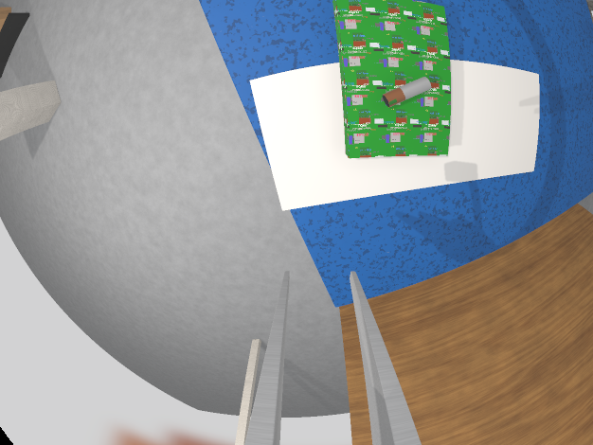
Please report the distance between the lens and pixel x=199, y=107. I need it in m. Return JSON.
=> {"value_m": 0.827}
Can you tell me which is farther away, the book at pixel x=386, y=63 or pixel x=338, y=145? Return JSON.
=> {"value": "pixel x=338, y=145"}
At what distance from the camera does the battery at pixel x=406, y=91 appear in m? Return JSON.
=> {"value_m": 0.225}
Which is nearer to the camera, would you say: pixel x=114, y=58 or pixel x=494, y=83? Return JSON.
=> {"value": "pixel x=494, y=83"}
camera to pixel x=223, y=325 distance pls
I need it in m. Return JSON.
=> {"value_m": 1.591}
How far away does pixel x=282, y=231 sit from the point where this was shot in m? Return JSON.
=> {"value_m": 1.119}
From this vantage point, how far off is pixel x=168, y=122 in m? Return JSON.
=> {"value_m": 0.859}
